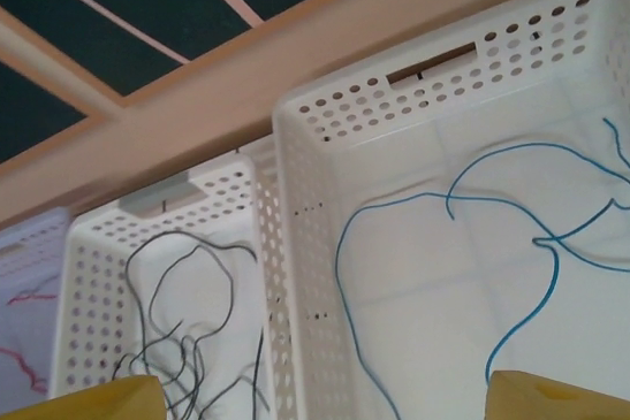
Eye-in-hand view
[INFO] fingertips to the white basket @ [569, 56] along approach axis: 299 mm.
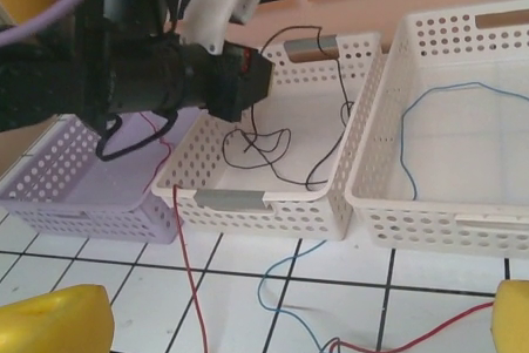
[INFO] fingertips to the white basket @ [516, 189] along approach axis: 314 mm.
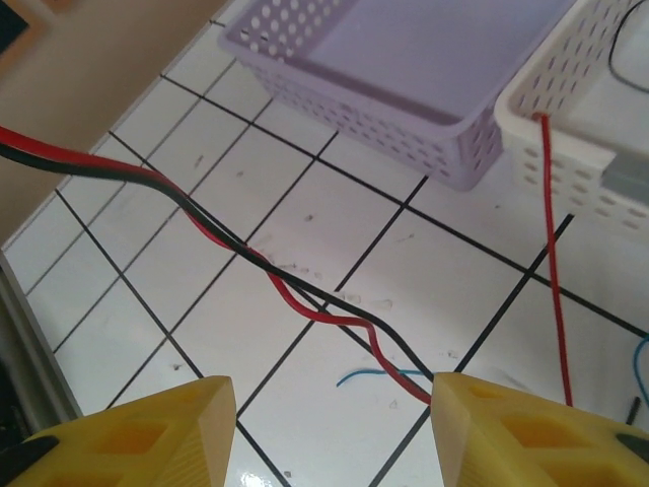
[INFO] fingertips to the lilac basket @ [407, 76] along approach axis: 318 mm.
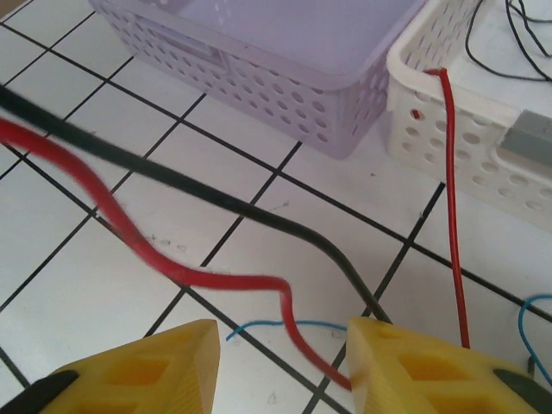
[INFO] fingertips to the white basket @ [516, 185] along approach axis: 96 mm.
